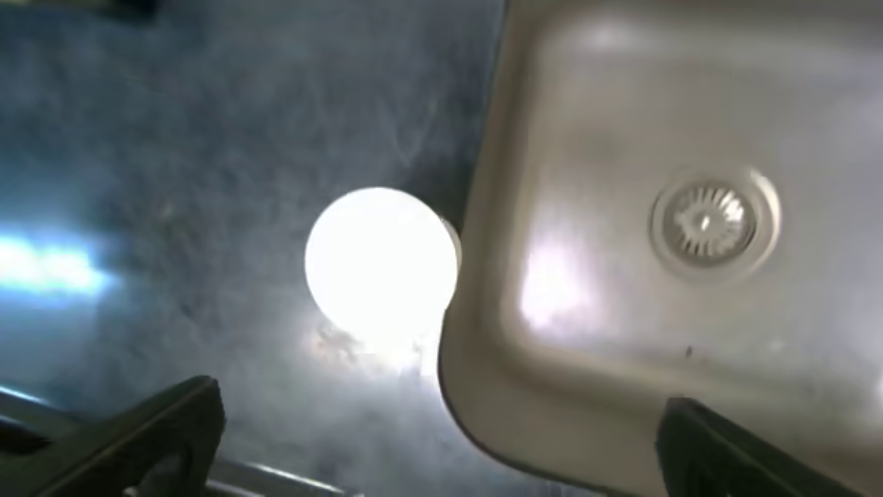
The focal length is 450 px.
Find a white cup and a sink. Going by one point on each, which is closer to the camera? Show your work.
White cup: at (382, 262), depth ≈ 22.2 cm
Sink: at (486, 332), depth ≈ 45.9 cm
Compare the depths: 22.2 < 45.9
Answer: white cup
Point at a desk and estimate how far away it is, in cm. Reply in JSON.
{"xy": [167, 138], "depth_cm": 32.6}
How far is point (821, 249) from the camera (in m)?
0.416
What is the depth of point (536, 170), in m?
0.461
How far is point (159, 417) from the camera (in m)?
0.077
